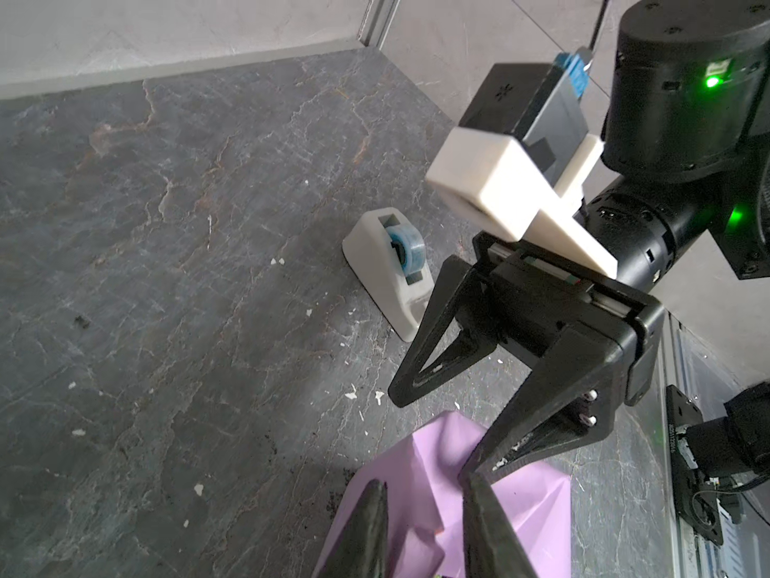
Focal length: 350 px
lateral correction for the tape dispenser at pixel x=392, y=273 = Left
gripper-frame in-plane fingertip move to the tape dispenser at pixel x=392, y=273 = Left: 0.028 metres and down: 0.038 metres
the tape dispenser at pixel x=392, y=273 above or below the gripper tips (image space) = Above
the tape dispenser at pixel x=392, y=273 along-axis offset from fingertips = 0.239 metres
